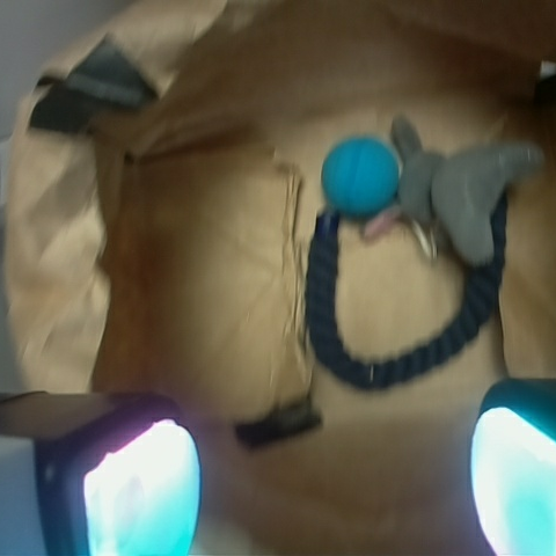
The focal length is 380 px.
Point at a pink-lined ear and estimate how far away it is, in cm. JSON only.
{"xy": [381, 222], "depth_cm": 20.9}
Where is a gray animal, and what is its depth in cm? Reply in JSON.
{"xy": [454, 191], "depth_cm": 17.5}
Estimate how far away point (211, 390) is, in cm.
21.8
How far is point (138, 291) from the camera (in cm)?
22.0
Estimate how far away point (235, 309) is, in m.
0.22
